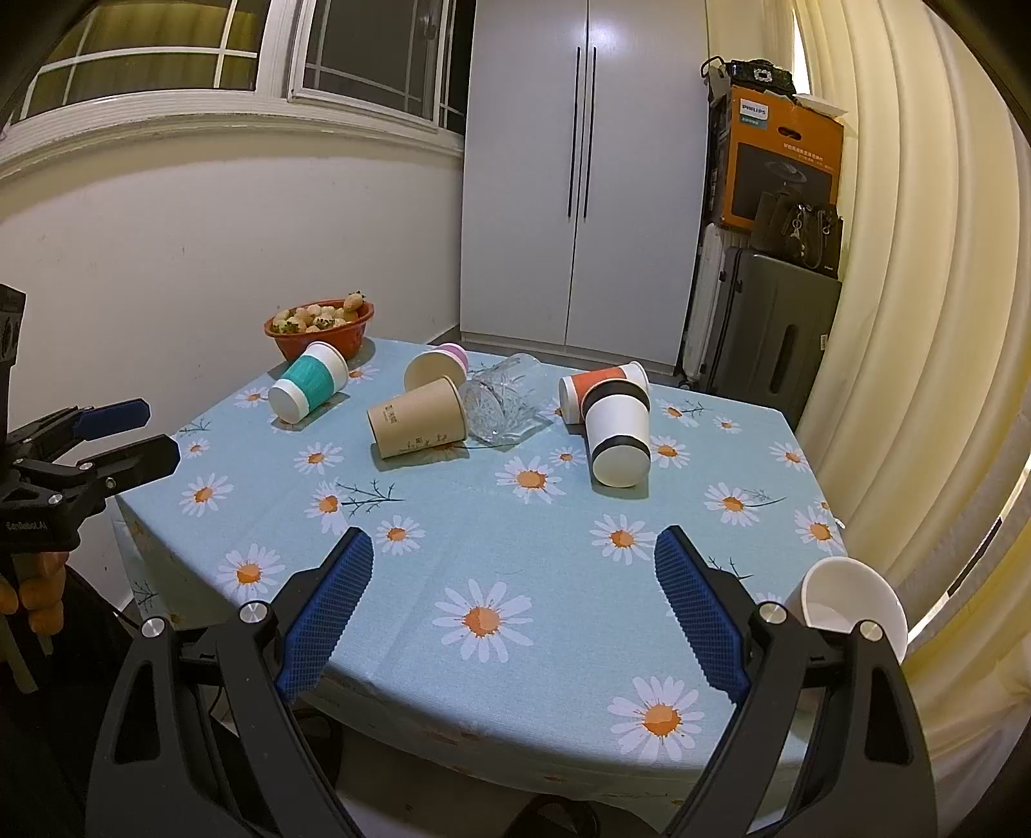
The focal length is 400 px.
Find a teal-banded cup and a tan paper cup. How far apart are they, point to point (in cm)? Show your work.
Teal-banded cup: at (316, 374), depth ≈ 43.1 cm
Tan paper cup: at (424, 417), depth ≈ 36.8 cm
Difference in the image plane ≈ 16.1 cm
Depth difference = 43.1 − 36.8 = 6.3 cm
Straight-line distance = √(difference in the image plane² + depth difference²) = √(16.1² + 6.3²) = 17.3 cm
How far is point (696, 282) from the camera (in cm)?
142.7
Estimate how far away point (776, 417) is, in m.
0.50
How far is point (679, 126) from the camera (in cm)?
110.5
